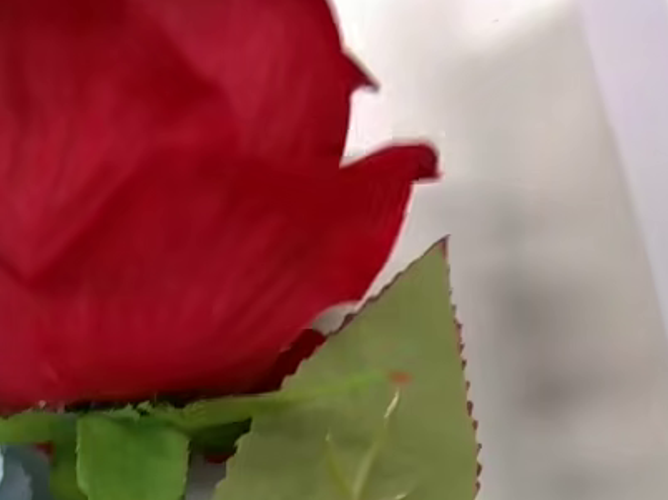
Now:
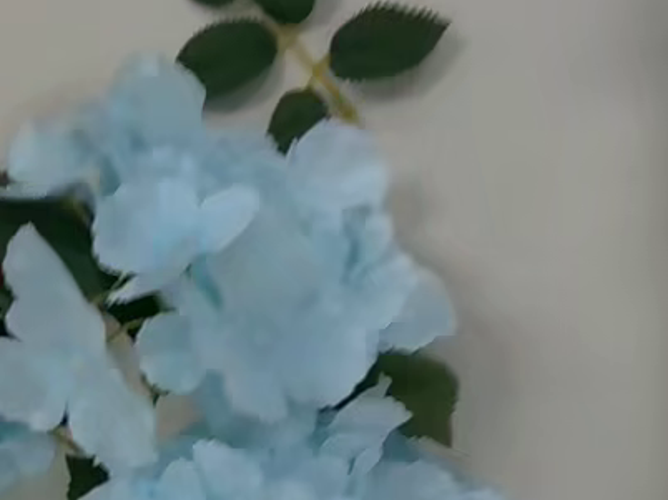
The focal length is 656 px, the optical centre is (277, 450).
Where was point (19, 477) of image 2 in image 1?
out of view
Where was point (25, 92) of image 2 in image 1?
out of view
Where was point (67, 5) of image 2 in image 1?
out of view
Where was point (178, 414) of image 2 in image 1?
out of view
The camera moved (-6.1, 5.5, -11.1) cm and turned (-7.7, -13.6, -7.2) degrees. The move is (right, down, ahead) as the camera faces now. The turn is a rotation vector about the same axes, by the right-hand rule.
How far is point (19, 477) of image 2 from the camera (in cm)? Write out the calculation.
Same point in image 1: out of view, so can't triangulate
Depth ≈ 35.1 cm
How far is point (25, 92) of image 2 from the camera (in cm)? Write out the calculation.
Same point in image 1: out of view, so can't triangulate
Depth ≈ 32.5 cm
